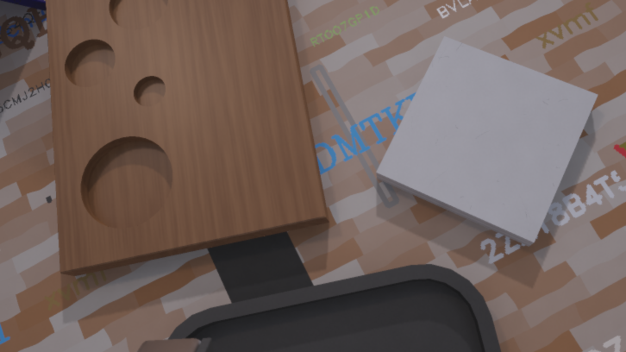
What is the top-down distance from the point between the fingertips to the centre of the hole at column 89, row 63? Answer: About 19.3 cm
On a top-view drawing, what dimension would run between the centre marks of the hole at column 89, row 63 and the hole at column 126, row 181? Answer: About 6.2 cm
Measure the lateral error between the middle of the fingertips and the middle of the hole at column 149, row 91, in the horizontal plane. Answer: About 16.1 cm
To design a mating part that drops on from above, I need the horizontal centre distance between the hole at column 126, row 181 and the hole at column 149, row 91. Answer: About 4.2 cm
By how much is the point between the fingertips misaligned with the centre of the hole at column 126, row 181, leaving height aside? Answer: About 14.0 cm
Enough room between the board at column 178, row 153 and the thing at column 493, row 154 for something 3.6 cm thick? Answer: No
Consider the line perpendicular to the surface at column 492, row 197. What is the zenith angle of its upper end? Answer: About 0 deg
